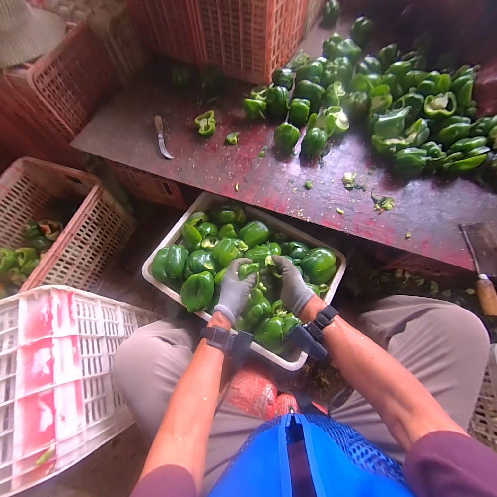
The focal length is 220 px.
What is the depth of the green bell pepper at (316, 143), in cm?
68.2
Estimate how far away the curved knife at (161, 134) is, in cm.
74.3
